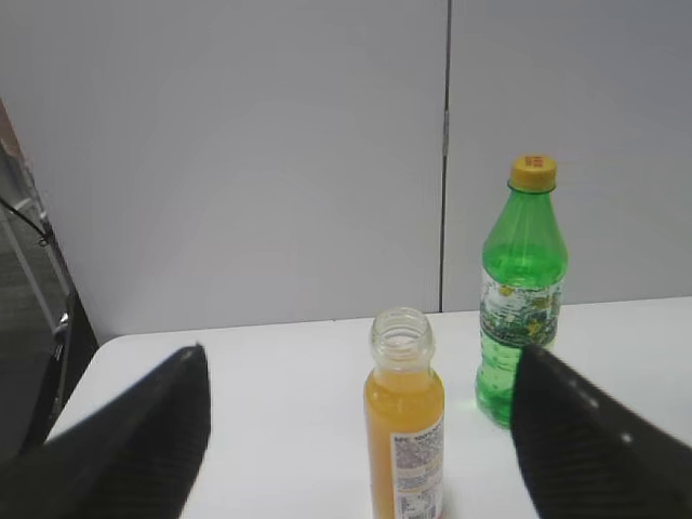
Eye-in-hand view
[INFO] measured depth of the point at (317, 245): 57 centimetres
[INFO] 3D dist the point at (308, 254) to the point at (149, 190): 17 centimetres
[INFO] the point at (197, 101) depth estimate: 48 centimetres
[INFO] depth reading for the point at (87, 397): 53 centimetres
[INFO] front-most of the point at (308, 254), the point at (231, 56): the point at (231, 56)
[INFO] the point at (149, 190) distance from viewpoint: 53 centimetres
